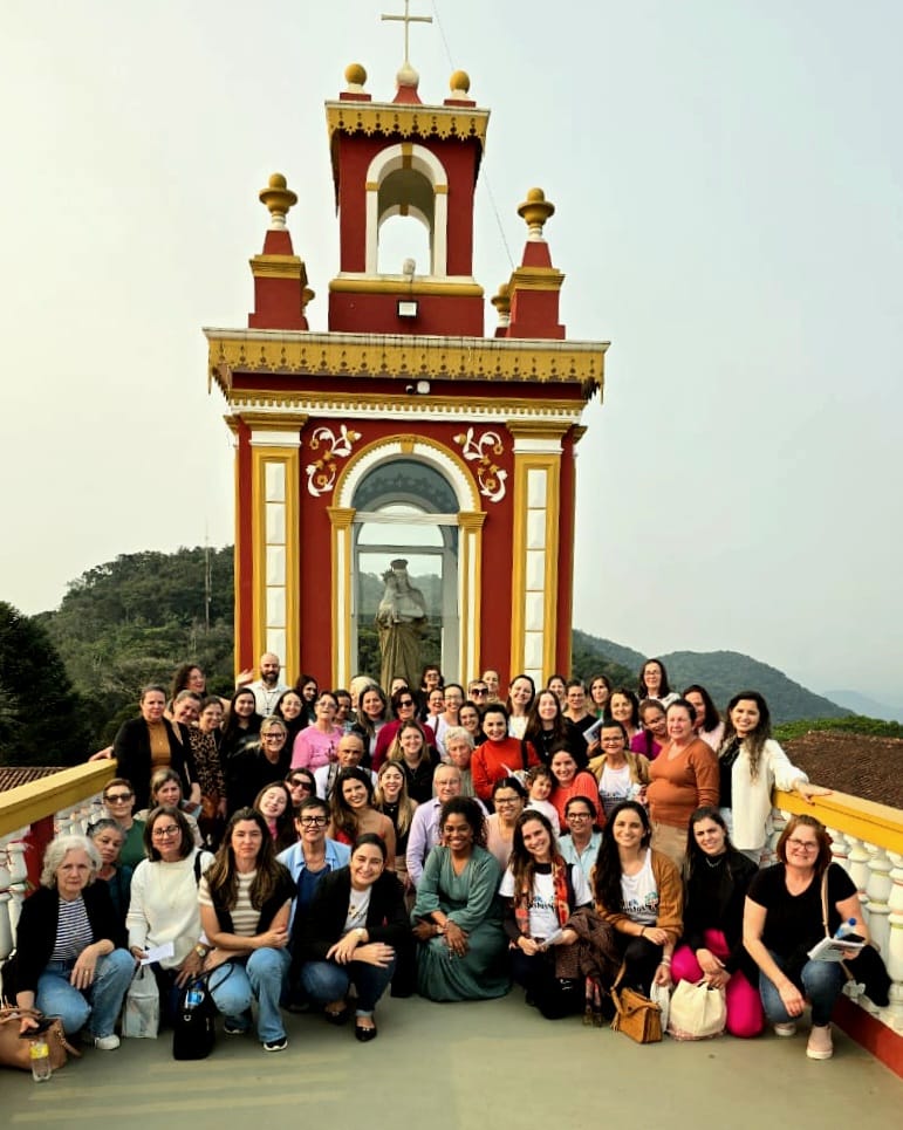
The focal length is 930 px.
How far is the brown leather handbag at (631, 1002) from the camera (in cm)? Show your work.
Edges: (626, 963), (626, 1036)
Physical span ≈ 31.1 cm
Span in pixels = 1036 - 963 = 73 px
Distance = focal length × physical span / span in pixels = 930 × 31.1 / 73 = 396.2 cm
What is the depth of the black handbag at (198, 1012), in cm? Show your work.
Edges: (199, 974), (190, 1061)
Physical span ≈ 35.5 cm
Span in pixels = √((199 - 190)² + (1061 - 974)²) = 87 px
Distance = focal length × physical span / span in pixels = 930 × 35.5 / 87 = 379.5 cm
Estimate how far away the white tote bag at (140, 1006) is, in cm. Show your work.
Edges: (141, 965), (140, 1039)
Physical span ≈ 31.1 cm
Span in pixels = √((141 - 140)² + (1039 - 965)²) = 74 px
Distance = focal length × physical span / span in pixels = 930 × 31.1 / 74 = 390.9 cm
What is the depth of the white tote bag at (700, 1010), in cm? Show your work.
Edges: (699, 981), (699, 1040)
Physical span ≈ 24.7 cm
Span in pixels = 1040 - 981 = 59 px
Distance = focal length × physical span / span in pixels = 930 × 24.7 / 59 = 389.3 cm
